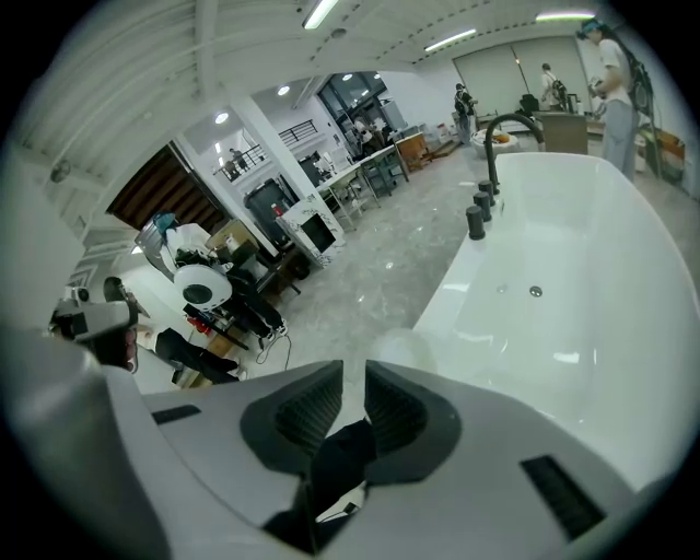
1. Which is nearer to the camera, would you say: pixel (286, 301) or pixel (233, 237)?
Pixel (233, 237).
2. What's the depth of pixel (503, 265) in this frame?
31 cm.
3. Distance of pixel (276, 301) relative to pixel (240, 149)?
756 cm.
4. Estimate how far from the lens pixel (362, 388) is.
82 cm.
5. If I'm looking through this camera, how far away is pixel (276, 301)?
215 cm.
6. Which is nearest the camera out of pixel (240, 149) and pixel (321, 341)?
Pixel (321, 341).
